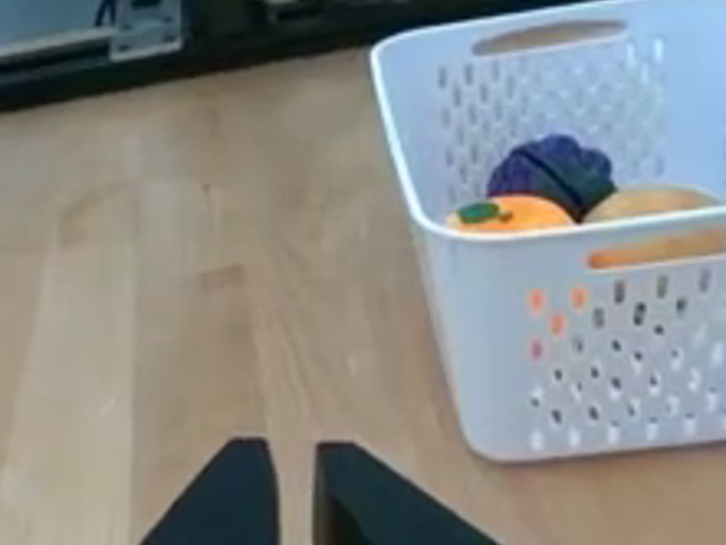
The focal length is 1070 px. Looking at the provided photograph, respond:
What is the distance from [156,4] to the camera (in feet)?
2.65

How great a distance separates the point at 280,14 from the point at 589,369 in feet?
1.63

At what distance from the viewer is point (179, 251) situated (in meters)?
0.50

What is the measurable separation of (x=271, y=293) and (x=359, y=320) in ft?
0.15

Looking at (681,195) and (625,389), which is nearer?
(625,389)

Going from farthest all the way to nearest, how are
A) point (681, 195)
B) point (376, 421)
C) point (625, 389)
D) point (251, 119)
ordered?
point (251, 119) > point (681, 195) > point (376, 421) > point (625, 389)

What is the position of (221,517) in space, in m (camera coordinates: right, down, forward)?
(-0.012, 0.020, 0.085)

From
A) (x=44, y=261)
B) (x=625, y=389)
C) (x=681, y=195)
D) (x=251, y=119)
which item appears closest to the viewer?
(x=625, y=389)

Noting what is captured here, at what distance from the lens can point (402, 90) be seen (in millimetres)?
463

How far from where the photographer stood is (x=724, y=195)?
1.514ft

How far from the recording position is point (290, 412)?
0.38 m

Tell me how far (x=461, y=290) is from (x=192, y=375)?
0.456 ft

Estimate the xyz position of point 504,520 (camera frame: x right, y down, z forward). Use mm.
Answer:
(40, 73, 321)

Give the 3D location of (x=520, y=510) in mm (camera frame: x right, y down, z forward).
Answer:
(45, 71, 323)

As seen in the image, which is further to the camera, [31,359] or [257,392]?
[31,359]

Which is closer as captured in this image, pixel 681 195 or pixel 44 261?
pixel 681 195

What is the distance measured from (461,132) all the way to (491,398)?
0.587 feet

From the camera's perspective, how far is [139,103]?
69.3cm

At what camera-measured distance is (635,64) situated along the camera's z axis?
1.550ft

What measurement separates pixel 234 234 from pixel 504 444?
0.21 metres

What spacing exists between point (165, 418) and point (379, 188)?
0.645ft

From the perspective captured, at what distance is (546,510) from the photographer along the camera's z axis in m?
0.32

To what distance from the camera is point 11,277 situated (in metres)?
0.49
